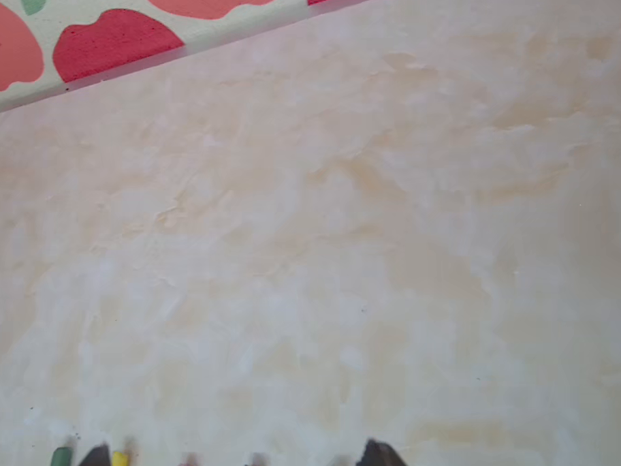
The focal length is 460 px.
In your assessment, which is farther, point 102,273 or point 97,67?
point 97,67

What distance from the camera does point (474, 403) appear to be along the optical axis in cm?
28.8

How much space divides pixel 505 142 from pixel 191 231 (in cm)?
24.9

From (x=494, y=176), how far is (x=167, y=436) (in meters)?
0.288

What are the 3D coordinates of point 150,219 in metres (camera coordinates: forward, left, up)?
(0.407, 0.150, 0.012)

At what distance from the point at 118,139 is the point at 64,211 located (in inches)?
3.60

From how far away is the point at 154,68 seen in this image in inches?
19.14

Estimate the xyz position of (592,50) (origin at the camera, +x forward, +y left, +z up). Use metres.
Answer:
(0.350, -0.192, 0.121)

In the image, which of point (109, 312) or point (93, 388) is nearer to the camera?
point (93, 388)

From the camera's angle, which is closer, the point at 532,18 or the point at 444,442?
the point at 444,442

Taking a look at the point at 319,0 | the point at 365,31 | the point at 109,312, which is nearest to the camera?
the point at 109,312

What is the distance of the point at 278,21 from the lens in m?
0.459

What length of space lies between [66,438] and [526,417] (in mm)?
325

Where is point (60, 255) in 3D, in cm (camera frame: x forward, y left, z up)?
(42.1, 24.9, -2.1)

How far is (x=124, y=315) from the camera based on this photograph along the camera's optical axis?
375 mm

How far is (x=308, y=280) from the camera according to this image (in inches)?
13.52

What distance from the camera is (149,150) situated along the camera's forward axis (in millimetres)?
440

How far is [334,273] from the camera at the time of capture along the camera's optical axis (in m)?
0.340

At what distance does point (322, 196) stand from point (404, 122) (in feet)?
0.273

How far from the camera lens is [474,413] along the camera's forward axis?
287mm

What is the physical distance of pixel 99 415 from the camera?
34.7 cm

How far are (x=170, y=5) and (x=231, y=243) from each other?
0.277 m

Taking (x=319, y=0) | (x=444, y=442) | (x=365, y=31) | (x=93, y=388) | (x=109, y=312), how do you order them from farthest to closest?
(x=319, y=0)
(x=365, y=31)
(x=109, y=312)
(x=93, y=388)
(x=444, y=442)
